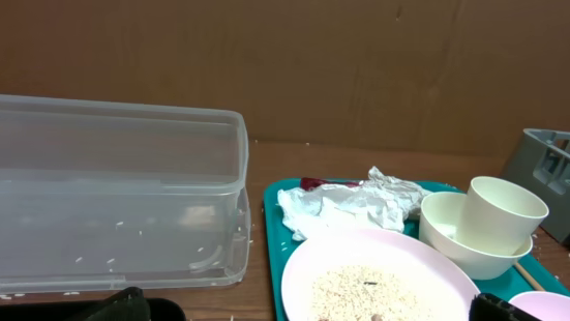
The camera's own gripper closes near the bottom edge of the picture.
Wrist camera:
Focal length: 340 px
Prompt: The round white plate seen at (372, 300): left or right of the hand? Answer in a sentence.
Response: Relative to my fingers, the round white plate seen at (372, 300) is on my right.

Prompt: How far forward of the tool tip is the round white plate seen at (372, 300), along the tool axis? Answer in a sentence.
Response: The approach-axis offset between the TCP and the round white plate seen at (372, 300) is 16 cm.

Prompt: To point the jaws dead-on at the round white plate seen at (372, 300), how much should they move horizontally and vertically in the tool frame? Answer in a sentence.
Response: The in-plane displacement from the gripper axis to the round white plate seen at (372, 300) amounts to 6 cm to the right and 16 cm down.

